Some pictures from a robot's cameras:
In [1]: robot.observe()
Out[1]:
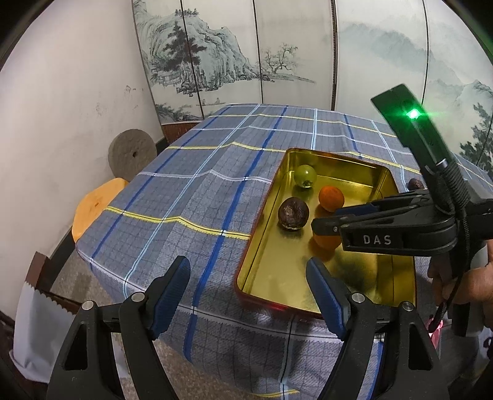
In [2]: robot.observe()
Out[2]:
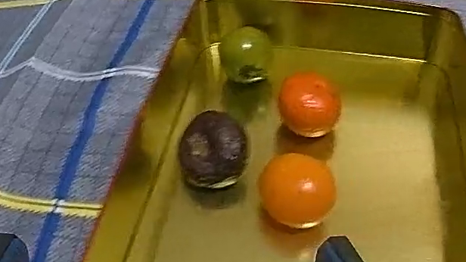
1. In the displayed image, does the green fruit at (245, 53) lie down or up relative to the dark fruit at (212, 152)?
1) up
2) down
1) up
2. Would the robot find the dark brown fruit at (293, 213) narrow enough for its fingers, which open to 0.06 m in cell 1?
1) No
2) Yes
2) Yes
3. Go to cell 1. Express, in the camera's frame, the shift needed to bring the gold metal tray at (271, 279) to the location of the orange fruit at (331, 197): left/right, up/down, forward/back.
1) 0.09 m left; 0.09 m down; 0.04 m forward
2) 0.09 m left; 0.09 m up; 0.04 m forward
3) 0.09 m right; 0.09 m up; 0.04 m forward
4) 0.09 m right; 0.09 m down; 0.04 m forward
3) 0.09 m right; 0.09 m up; 0.04 m forward
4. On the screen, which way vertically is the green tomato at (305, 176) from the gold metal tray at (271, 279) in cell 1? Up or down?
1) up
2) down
1) up
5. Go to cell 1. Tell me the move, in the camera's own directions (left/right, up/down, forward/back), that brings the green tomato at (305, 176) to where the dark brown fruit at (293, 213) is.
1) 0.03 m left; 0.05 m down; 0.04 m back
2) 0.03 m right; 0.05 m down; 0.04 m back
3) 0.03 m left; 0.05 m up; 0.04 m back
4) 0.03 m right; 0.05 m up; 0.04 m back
1) 0.03 m left; 0.05 m down; 0.04 m back
